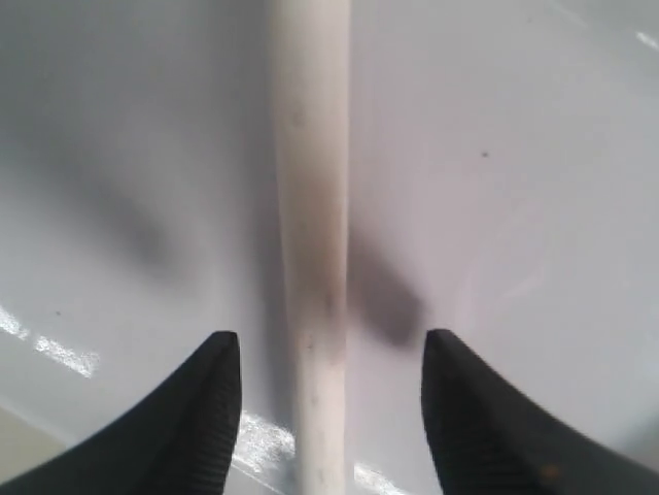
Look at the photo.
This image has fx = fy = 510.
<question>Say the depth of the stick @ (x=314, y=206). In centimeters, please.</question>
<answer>11.0</answer>
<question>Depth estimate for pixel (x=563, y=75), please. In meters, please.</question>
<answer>0.092</answer>
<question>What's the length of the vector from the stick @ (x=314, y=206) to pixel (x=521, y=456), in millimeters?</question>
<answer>61</answer>
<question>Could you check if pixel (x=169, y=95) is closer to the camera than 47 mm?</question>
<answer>No.</answer>
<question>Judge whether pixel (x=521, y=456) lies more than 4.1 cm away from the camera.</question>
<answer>Yes.</answer>
